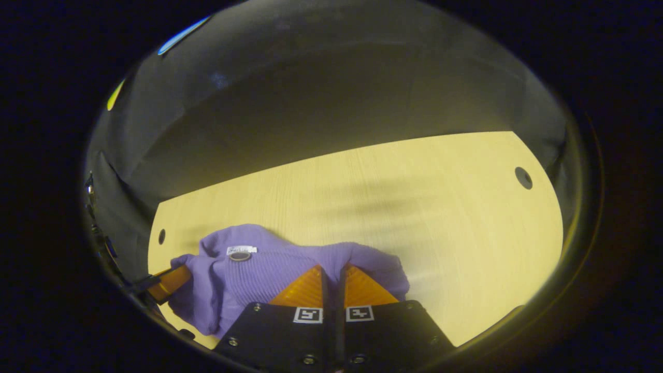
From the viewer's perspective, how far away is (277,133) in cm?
25.6

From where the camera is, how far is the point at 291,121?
0.781 ft

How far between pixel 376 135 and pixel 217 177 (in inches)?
14.51

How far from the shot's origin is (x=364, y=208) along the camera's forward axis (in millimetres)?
232

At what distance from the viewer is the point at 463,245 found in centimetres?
16.1

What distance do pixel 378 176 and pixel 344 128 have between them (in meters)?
0.108

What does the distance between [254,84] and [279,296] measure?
0.267m

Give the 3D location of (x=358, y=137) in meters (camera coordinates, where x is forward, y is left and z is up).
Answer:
(0.285, -0.047, 0.108)

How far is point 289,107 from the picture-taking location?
214 mm

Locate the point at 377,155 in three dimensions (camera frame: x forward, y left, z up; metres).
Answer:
(0.287, -0.082, 0.072)

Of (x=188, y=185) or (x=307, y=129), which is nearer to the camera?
(x=307, y=129)

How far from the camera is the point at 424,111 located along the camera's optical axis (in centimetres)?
23.3

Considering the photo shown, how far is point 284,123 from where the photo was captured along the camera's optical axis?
24.0cm

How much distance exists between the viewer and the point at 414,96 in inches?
8.04

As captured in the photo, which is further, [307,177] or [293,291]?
[307,177]

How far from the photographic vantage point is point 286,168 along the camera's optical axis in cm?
31.3

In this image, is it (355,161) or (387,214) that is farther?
(355,161)

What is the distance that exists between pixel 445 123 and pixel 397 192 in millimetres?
211

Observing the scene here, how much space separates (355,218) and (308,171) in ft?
0.431

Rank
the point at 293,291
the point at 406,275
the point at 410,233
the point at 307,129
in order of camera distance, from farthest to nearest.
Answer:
the point at 307,129
the point at 410,233
the point at 406,275
the point at 293,291

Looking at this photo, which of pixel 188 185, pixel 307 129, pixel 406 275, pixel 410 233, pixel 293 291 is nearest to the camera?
pixel 293 291

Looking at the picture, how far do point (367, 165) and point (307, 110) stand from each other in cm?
14.2

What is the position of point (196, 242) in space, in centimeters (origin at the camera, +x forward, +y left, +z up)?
(24.9, 28.5, -12.5)
